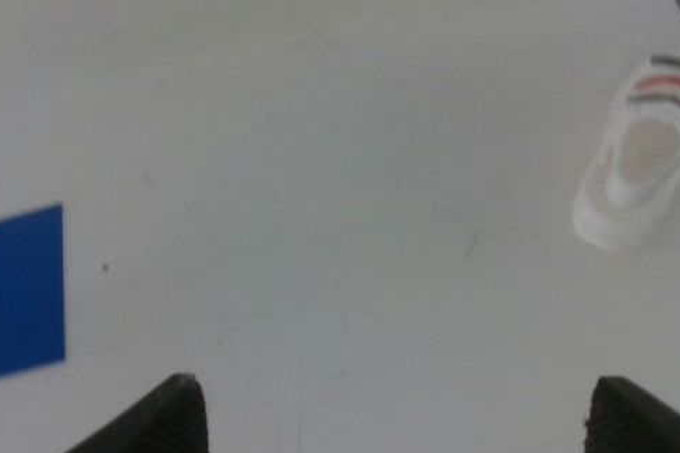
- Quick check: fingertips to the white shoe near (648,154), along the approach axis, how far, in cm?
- approx. 19.6 centimeters
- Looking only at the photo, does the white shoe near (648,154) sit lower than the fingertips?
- no
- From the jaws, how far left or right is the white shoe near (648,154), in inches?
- right 5.0 inches
